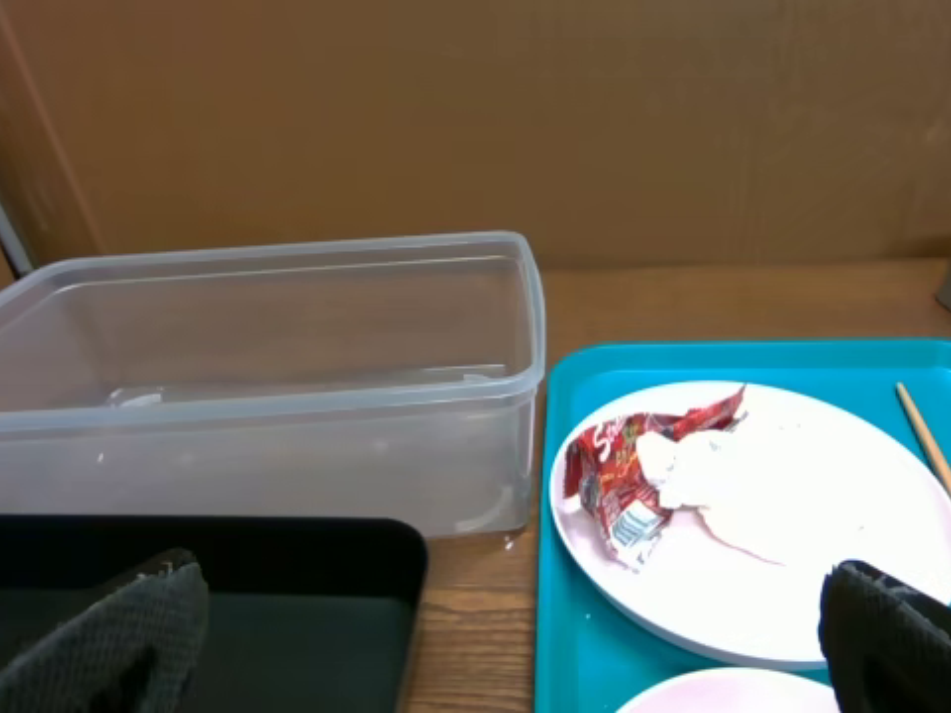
Q: move needed by the fingertips to reach the large plate at column 728, row 605, gripper frame
Report lengths in millimetres. Reply in plain English.
A: Along the gripper's own axes, the large plate at column 728, row 605 is offset from the fingertips by 92 mm to the right, 145 mm down and 131 mm forward.
Q: Which way is the tray at column 605, row 660, left or right of the gripper jaws? Reply in plain English.
A: To bring the tool in line with the tray at column 605, row 660, nudge it right.
Q: Along the gripper's pointing direction, would the tray at column 605, row 660 lie beyond a 300 mm advance?
A: no
Q: Looking at the wrist feed, should the fingers be moved up or down to point at the tray at column 605, row 660? Reply in plain English.
A: In the wrist camera image, pointing straight at the tray at column 605, row 660 requires the gripper to move down.
